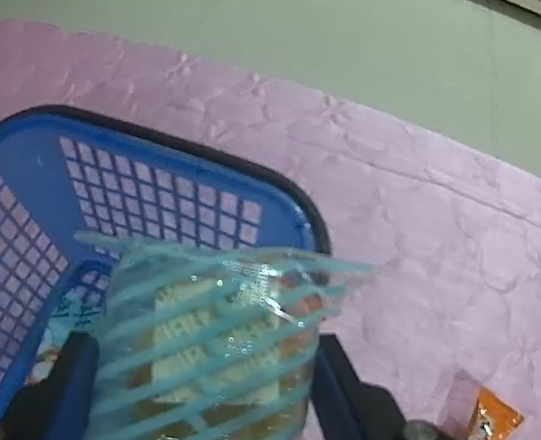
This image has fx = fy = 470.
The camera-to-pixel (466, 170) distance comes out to 37.0 centimetres.
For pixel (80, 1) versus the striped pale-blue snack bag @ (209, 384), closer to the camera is the striped pale-blue snack bag @ (209, 384).
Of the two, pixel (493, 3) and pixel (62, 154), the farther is pixel (493, 3).
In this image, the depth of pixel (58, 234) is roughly 27.6 centimetres.
